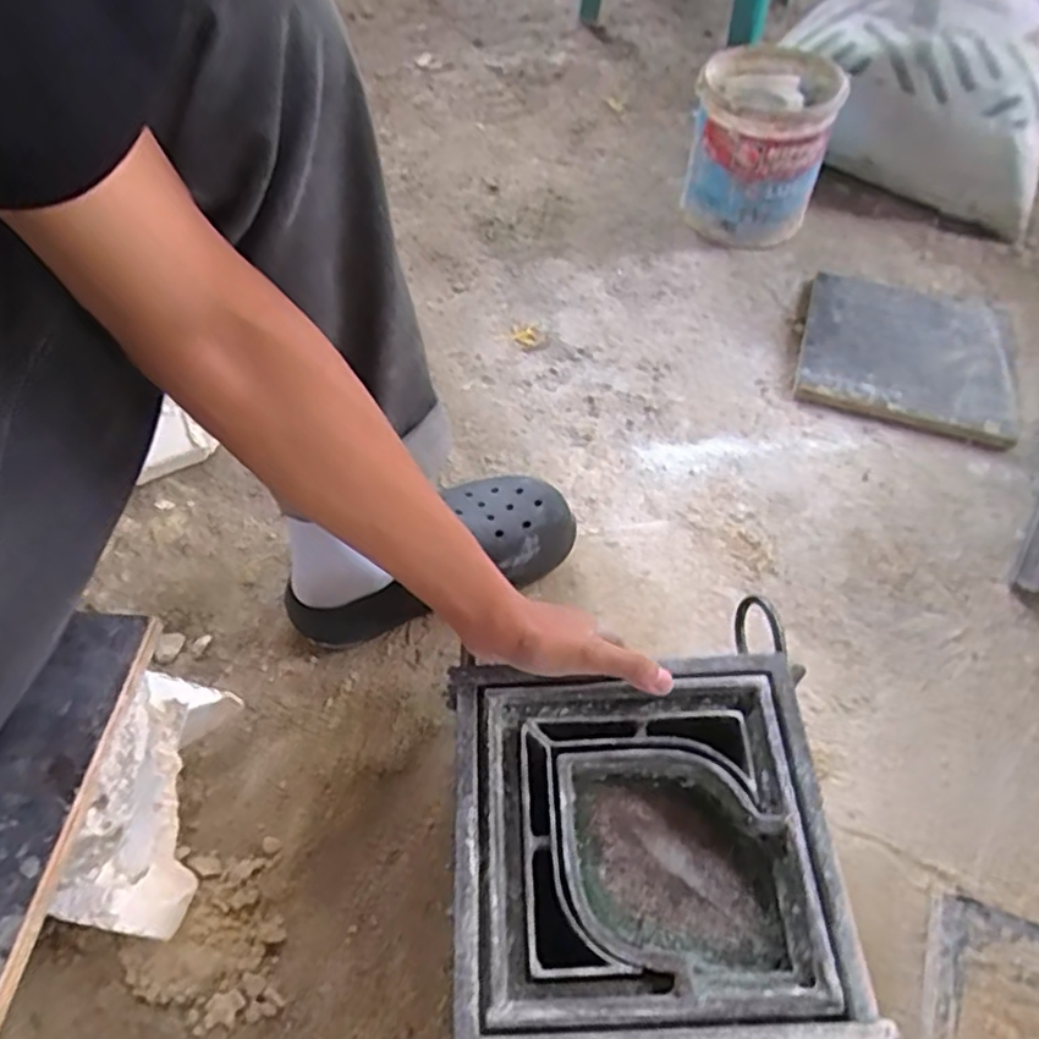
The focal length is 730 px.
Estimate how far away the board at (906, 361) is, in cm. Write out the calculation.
Endpoints: (801, 334), (1016, 387)
True span ≈ 27.5 cm
Span in the image = √((1016 - 801)² + (387 - 334)²) = 221 px
Distance = focal length · true span / span in the image = 730 · 27.5 / 221 = 90.8 cm
